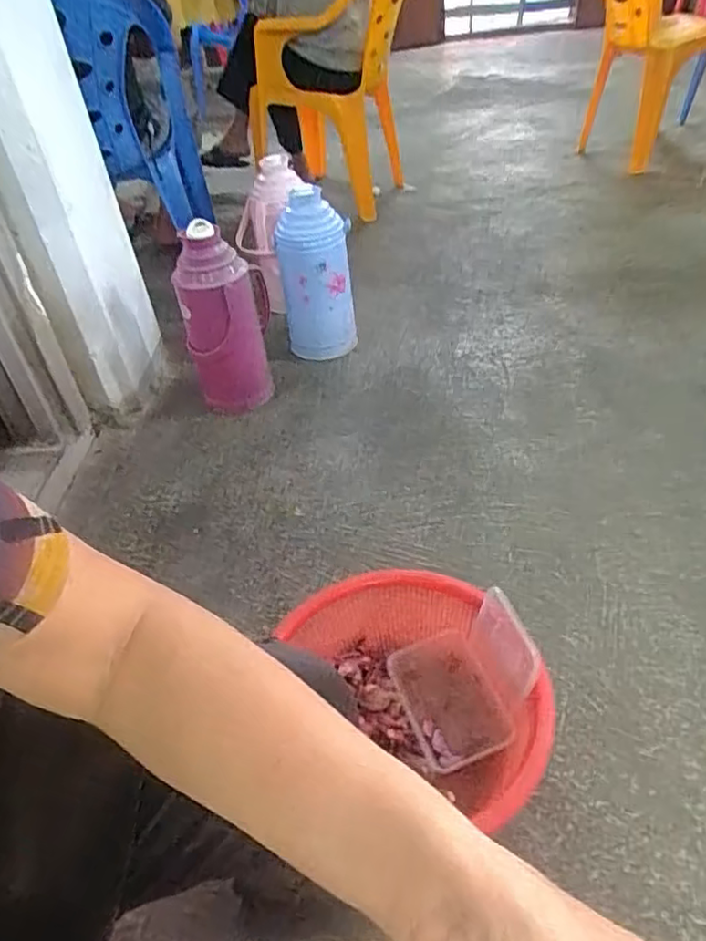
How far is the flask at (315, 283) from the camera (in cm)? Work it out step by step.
Endpoints: (305, 183), (323, 362)
Actual span: about 40.8 cm
Span in the image = sqrt((323 - 305)^2 + (362 - 183)^2) = 180 px
Focal length: about 630 px
Distance from the camera = focal length * actual span / span in the image = 630 * 40.8 / 180 = 142.8 cm
